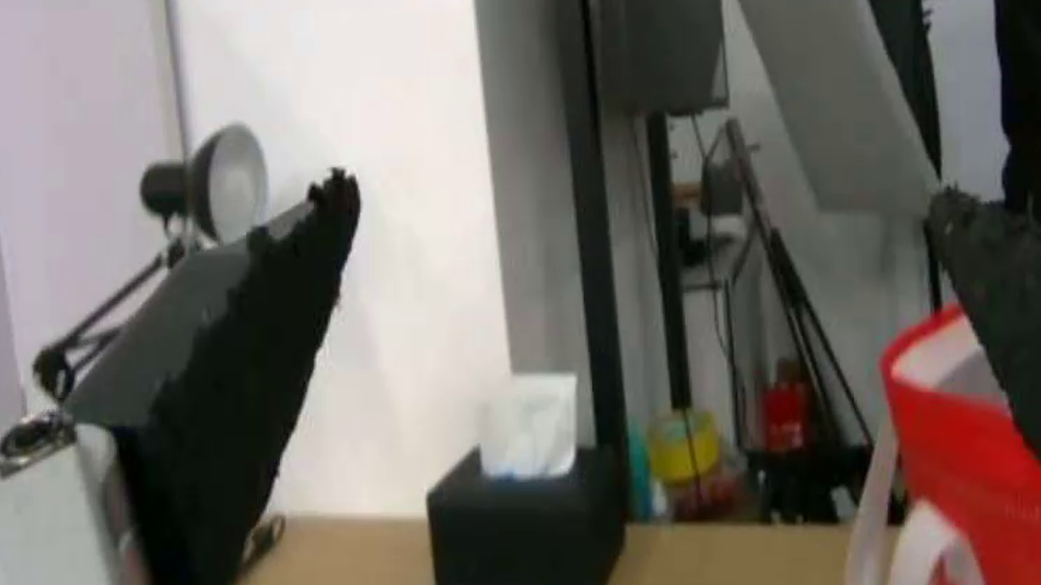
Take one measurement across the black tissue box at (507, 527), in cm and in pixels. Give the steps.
True span ≈ 22.4 cm
Edge pixels: (429, 527), (623, 527)
Span in pixels = 623 - 429 = 194 px
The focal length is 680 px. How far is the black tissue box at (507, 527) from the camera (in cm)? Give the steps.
Depth = focal length × true span / span in pixels = 680 × 22.4 / 194 = 78.5 cm
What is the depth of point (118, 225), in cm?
105.7
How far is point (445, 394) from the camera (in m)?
0.938
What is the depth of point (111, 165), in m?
1.049
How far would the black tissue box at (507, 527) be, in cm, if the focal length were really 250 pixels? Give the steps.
Depth = focal length × true span / span in pixels = 250 × 22.4 / 194 = 28.9 cm
